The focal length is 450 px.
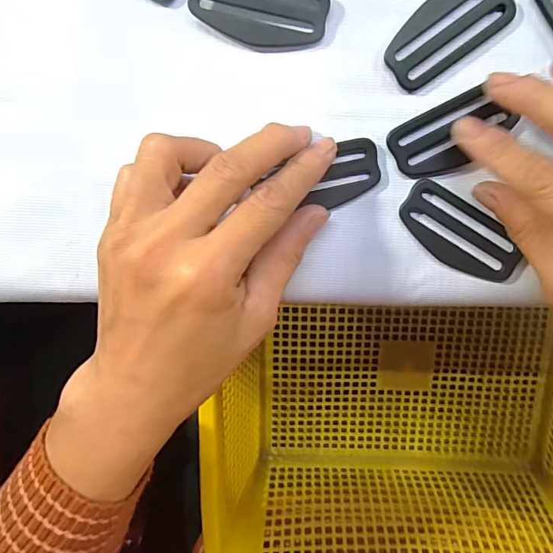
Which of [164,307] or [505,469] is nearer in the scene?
[164,307]

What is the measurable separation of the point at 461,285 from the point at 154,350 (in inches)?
5.42

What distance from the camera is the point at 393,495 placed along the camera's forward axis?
382mm

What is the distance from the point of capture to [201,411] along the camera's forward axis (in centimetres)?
29.5

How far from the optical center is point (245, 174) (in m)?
0.169

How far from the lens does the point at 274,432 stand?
1.374ft

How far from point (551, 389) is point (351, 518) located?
0.651 feet

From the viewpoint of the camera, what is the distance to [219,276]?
16.2 centimetres

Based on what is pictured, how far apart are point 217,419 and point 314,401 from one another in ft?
0.428

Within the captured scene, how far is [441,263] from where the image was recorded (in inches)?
8.07

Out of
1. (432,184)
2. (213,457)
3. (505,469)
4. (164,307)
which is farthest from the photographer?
(505,469)

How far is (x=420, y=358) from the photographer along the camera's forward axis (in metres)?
0.388

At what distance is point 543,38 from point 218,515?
1.105 ft

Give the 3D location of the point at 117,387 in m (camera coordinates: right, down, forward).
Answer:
(-0.062, 0.043, 0.189)

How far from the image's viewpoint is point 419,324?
1.232 ft

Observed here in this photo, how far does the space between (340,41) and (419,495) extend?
0.353m

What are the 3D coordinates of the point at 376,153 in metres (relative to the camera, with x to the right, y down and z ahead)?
(0.046, -0.056, 0.196)

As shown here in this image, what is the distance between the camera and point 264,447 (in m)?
0.421

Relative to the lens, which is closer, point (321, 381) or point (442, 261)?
point (442, 261)

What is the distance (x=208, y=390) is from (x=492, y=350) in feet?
0.923

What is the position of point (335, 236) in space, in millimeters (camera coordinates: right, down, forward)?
(28, -19, 206)

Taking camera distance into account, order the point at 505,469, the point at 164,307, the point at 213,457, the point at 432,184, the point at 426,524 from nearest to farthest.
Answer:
1. the point at 164,307
2. the point at 432,184
3. the point at 213,457
4. the point at 426,524
5. the point at 505,469

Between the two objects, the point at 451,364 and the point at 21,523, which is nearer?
the point at 21,523
